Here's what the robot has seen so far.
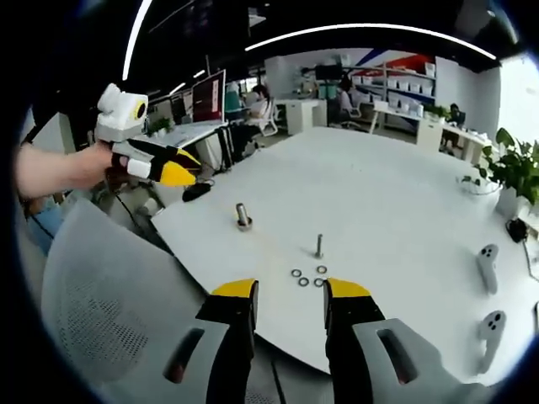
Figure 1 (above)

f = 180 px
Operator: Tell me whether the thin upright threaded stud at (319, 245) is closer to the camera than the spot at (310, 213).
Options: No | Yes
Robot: Yes
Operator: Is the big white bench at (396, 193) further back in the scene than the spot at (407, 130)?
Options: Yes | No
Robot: No
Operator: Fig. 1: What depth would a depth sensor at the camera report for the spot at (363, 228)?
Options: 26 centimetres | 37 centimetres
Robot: 37 centimetres
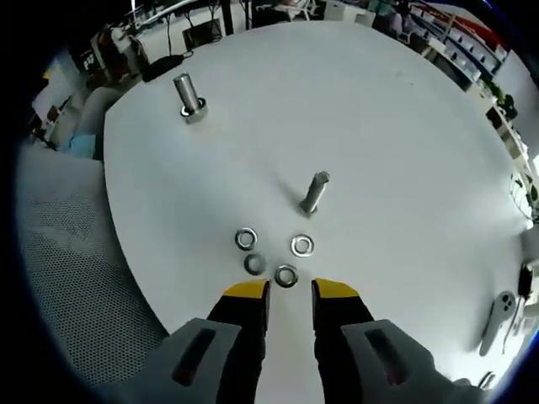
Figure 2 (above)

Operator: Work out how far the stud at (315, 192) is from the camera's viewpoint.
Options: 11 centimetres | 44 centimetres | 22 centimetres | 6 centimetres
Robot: 11 centimetres
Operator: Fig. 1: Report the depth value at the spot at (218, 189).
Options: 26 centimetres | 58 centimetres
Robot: 58 centimetres
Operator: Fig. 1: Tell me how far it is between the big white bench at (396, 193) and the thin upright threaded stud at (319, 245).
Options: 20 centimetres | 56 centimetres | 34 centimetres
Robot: 34 centimetres
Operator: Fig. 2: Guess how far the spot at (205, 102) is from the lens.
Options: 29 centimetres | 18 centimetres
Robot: 18 centimetres
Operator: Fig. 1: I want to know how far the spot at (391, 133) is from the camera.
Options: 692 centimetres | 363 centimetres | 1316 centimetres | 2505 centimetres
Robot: 363 centimetres
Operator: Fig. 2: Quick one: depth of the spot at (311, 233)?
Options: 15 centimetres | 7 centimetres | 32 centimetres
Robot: 15 centimetres
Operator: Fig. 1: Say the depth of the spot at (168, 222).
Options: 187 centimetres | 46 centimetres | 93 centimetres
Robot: 46 centimetres
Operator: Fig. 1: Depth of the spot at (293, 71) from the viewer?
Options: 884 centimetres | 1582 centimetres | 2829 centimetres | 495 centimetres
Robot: 495 centimetres
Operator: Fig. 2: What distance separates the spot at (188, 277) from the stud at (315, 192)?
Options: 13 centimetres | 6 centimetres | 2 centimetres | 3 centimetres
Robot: 13 centimetres
